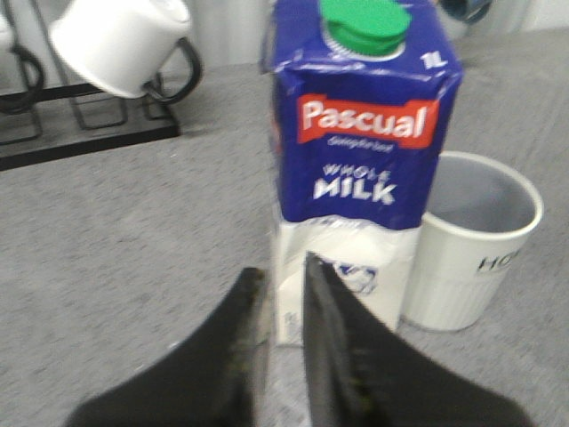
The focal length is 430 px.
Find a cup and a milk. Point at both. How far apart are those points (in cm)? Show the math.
Cup: at (471, 250), depth ≈ 23.5 cm
Milk: at (364, 160), depth ≈ 18.8 cm
Gap in the image plane ≈ 7.9 cm
Depth gap = 23.5 − 18.8 = 4.7 cm
Distance = √(gap in the image plane² + depth gap²) = √(7.9² + 4.7²) = 9.2 cm
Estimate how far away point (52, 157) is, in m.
0.423
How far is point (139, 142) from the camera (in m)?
0.456
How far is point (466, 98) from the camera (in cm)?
57.9
